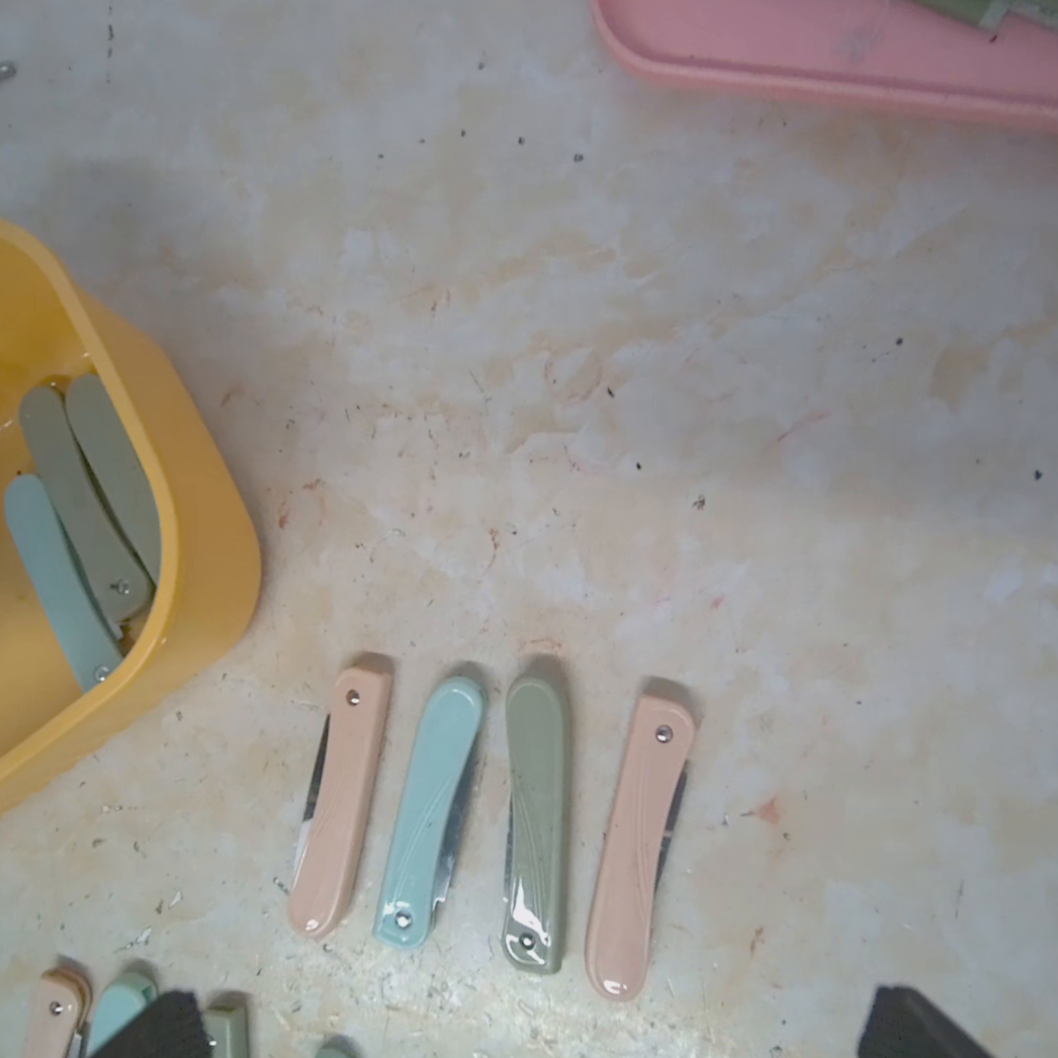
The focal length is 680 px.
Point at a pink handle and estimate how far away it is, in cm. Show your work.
Location: (666, 728)
Edge pixels: (608, 997), (667, 700)
Apparent span = √((667 - 608)² + (997 - 700)²) = 303 px
Physical span ≈ 7.5 cm
Distance from the camera = focal length × physical span / apparent span = 680 × 7.5 / 303 = 16.8 cm
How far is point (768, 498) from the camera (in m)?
0.163
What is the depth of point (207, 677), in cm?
20.0
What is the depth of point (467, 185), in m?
0.174
